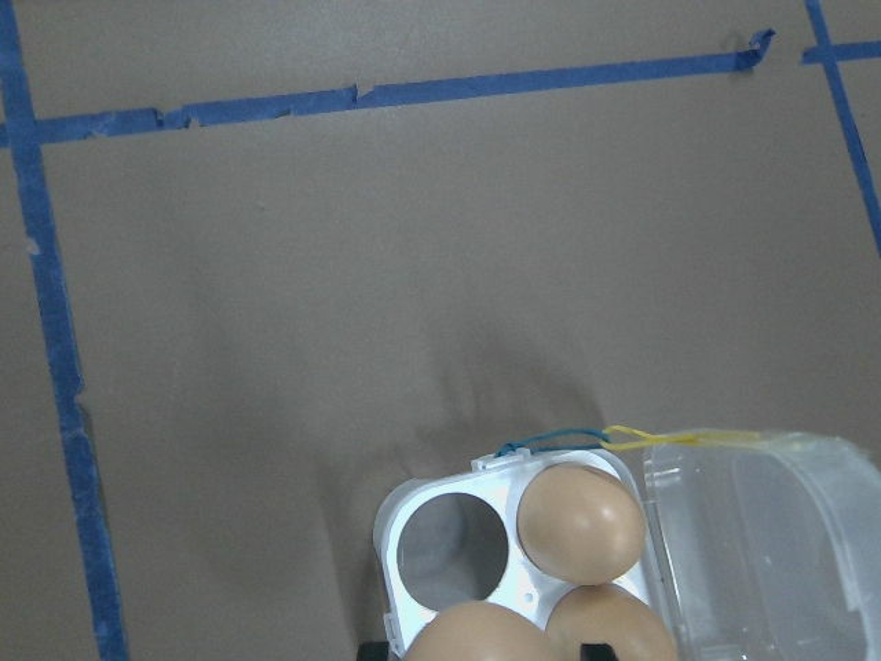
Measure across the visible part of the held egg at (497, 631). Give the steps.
Real span ~ 3.2 cm
Opposite edges: (421, 631), (543, 631)
Span in the image = 543 - 421 = 122 px
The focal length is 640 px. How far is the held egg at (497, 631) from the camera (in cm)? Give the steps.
Distance from the camera = focal length * real span / span in the image = 640 * 3.2 / 122 = 16.8 cm
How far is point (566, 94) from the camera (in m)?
0.305
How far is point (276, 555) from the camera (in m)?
0.245
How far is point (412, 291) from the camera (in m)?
0.273
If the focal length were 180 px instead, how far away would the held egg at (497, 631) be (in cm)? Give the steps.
Distance from the camera = focal length * real span / span in the image = 180 * 3.2 / 122 = 4.7 cm
